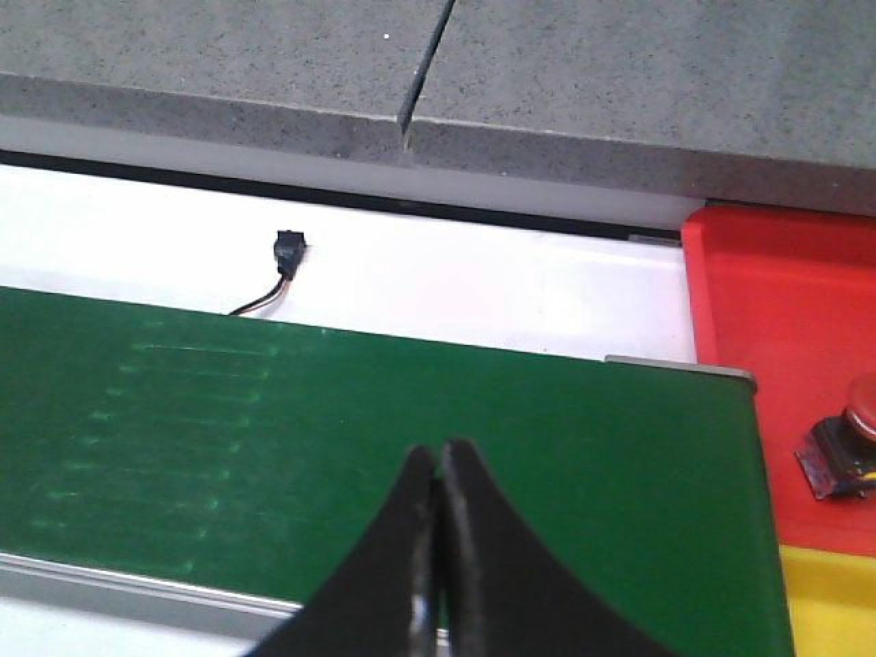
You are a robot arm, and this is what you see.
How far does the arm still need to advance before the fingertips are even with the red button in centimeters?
about 21.1 cm
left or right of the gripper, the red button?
right
